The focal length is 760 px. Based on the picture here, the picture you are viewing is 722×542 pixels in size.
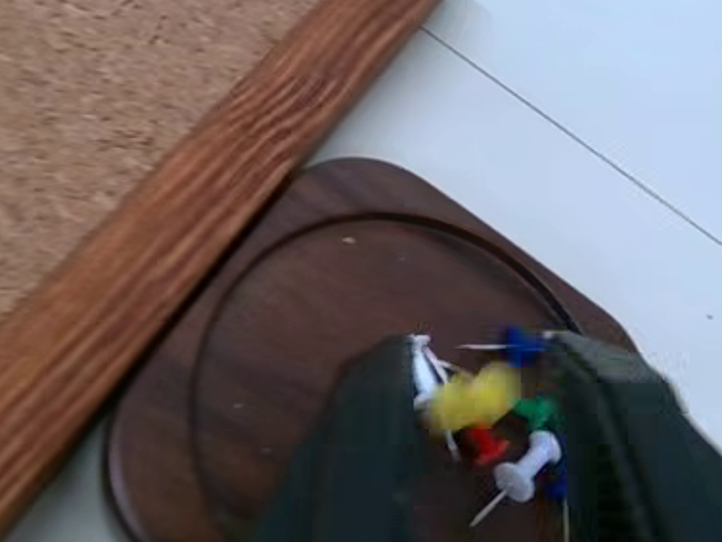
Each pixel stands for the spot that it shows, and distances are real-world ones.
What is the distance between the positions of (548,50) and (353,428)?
0.562 ft

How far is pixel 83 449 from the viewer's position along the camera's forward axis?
0.403 feet

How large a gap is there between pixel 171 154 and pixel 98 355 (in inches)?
1.56

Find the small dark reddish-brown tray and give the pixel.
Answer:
(282, 387)

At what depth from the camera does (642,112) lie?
0.222 m

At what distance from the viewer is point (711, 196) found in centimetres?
21.7

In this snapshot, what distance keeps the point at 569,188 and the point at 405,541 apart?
0.147m

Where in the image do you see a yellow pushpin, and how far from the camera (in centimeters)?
[475,399], 13.4 centimeters

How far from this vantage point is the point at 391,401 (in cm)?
8.1

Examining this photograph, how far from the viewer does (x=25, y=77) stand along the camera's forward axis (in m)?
0.134

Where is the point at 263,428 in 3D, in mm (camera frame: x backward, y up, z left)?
(-126, -26, 16)

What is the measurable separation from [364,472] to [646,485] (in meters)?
0.026

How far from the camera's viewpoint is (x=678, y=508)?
0.063 m

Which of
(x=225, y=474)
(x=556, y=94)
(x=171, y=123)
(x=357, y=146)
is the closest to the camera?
(x=225, y=474)

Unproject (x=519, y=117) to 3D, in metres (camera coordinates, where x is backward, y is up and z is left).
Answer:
(-0.199, 0.041, -0.043)

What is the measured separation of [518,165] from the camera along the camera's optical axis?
0.191m

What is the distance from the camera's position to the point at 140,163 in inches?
5.30

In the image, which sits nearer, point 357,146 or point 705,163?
point 357,146

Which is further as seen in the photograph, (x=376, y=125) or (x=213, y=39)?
(x=376, y=125)
